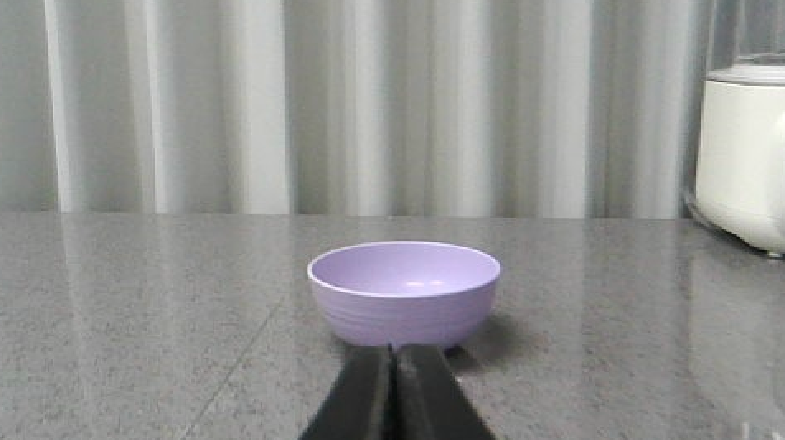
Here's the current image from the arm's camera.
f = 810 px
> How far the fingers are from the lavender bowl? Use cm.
approximately 38 cm
